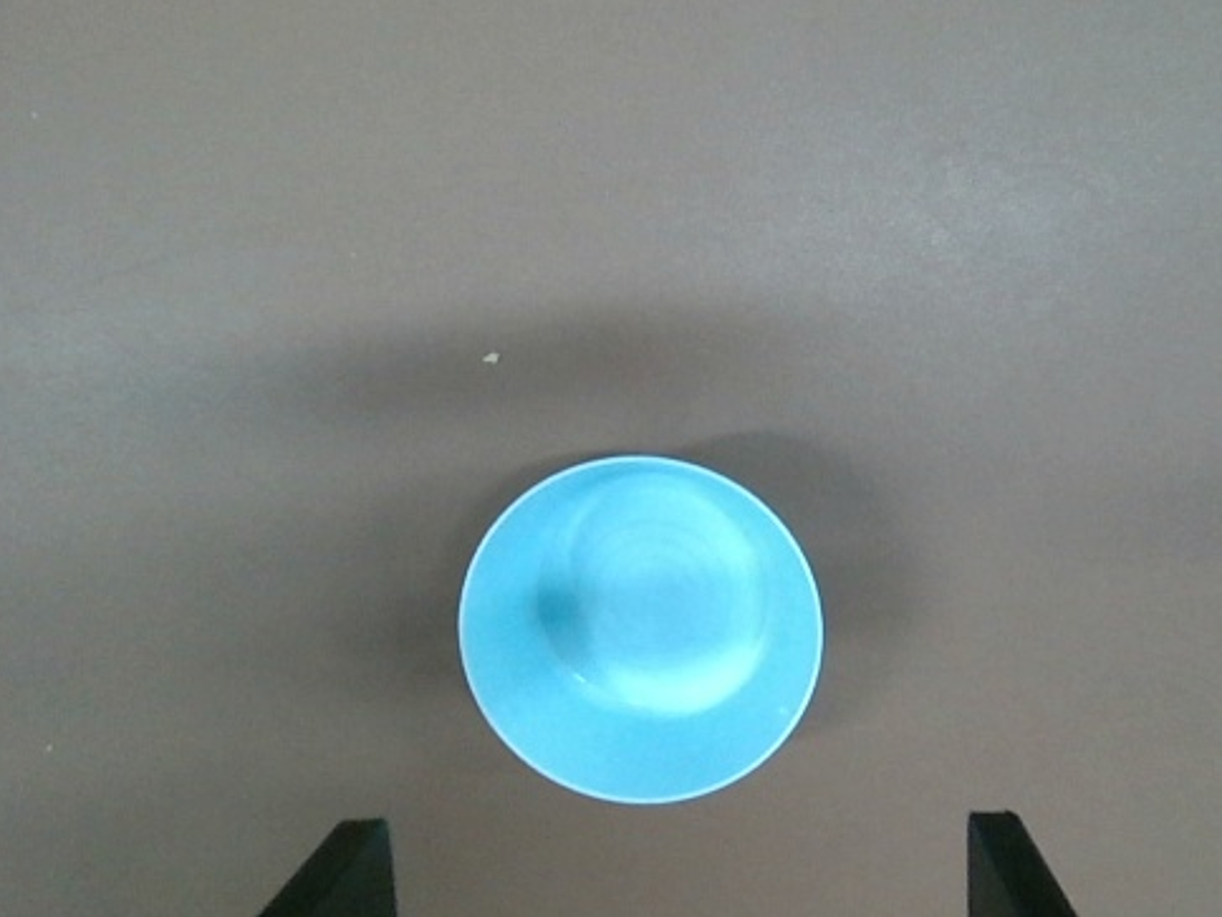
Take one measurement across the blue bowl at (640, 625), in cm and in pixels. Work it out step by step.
Physical size ≈ 12.6 cm
Edge pixels: (458, 630), (824, 630)
Size in the image = 824 - 458 = 366 px
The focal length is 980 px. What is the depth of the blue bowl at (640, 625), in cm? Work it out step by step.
Distance = focal length · physical size / size in the image = 980 · 12.6 / 366 = 33.7 cm
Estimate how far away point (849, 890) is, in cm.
39.1
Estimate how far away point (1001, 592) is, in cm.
36.9
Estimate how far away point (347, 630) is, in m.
0.38
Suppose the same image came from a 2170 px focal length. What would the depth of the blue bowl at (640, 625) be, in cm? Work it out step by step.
Distance = focal length · physical size / size in the image = 2170 · 12.6 / 366 = 74.7 cm
